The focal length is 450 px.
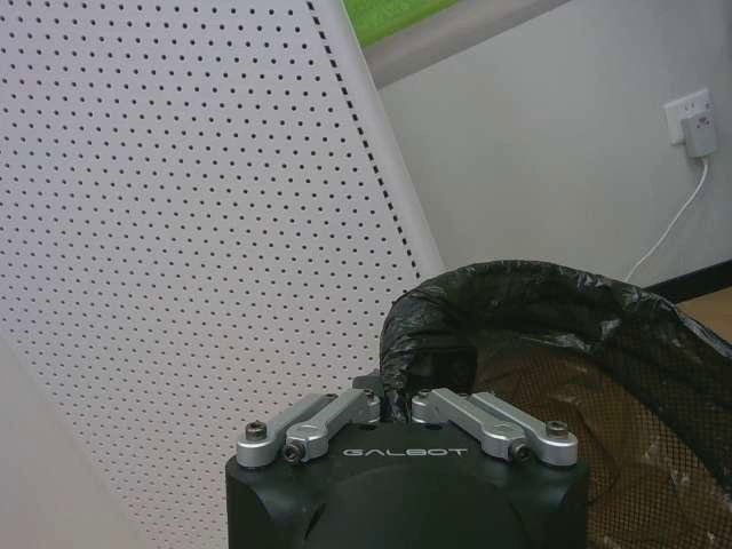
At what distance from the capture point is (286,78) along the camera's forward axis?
0.449 metres

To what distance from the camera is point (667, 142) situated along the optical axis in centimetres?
92.7

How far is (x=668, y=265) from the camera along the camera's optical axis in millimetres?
1007

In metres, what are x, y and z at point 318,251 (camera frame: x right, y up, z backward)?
(-0.055, 0.034, -0.501)

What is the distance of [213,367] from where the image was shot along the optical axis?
21.88 inches

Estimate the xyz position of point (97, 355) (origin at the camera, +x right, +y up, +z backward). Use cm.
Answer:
(-34.0, -9.2, -56.0)

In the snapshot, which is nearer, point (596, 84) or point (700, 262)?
point (596, 84)

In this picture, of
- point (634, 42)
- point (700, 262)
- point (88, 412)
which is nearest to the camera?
point (88, 412)

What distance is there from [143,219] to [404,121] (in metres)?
0.627

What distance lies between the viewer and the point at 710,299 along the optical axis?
99.0 centimetres

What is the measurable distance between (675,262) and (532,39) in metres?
0.584

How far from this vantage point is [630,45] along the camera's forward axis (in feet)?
2.877

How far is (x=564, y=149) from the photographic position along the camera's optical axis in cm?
95.0

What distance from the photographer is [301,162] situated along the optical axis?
0.473m

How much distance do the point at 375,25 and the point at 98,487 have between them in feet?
3.162

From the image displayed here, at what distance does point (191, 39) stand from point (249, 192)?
0.159 meters

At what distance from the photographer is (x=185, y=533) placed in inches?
25.22

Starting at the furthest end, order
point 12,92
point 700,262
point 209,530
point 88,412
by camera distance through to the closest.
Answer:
point 700,262 → point 209,530 → point 88,412 → point 12,92

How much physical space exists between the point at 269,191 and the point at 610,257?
2.771ft

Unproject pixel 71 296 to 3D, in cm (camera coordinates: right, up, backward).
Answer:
(-35.8, -1.8, -53.8)

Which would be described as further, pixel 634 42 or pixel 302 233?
pixel 634 42

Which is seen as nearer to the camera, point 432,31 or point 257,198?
point 257,198

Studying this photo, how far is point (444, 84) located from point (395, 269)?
1.964ft
